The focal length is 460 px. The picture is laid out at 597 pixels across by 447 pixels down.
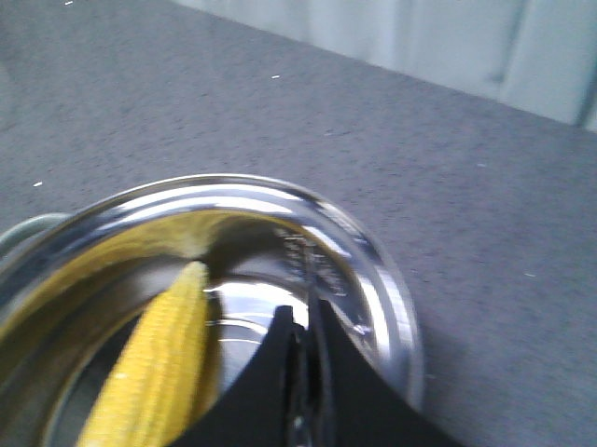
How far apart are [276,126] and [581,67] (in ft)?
1.000

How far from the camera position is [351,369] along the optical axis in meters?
0.082

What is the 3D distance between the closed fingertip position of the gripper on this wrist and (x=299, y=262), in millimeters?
170

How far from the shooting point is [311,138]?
50.1 cm

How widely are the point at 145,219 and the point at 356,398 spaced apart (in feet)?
0.774

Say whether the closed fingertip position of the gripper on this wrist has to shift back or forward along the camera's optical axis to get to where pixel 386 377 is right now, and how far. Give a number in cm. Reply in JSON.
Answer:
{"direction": "forward", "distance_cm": 7.7}

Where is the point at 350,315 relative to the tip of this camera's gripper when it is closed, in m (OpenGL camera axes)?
(0.025, -0.020, -0.117)

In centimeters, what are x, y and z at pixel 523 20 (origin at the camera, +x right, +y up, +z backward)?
(21.6, 18.3, -43.9)

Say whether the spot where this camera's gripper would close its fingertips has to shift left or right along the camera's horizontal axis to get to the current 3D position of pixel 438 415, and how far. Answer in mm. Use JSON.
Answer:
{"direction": "right", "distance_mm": 92}

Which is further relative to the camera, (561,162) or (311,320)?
(561,162)

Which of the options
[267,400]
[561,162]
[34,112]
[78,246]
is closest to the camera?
[267,400]

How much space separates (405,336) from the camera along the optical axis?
20.0 cm

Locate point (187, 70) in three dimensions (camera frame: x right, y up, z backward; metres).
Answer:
(-0.143, 0.190, -0.613)

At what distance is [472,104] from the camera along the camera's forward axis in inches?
20.13

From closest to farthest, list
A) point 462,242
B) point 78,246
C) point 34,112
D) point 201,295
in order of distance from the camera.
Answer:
point 78,246, point 201,295, point 462,242, point 34,112

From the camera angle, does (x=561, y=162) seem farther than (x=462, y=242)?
Yes

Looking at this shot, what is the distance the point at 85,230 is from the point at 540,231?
354mm

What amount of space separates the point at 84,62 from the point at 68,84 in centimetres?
5.1

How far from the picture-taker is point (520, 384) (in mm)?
314

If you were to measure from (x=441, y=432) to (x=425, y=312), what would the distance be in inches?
12.03

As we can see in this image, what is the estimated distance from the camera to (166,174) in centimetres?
48.5

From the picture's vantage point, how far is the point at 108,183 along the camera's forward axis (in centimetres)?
48.5

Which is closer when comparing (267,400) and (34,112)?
(267,400)

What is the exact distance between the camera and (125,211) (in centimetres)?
28.0

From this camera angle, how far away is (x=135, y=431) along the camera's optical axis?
222mm

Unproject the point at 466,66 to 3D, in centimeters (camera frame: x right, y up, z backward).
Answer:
(18.9, 16.2, -51.1)

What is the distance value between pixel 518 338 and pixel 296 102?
0.344 m
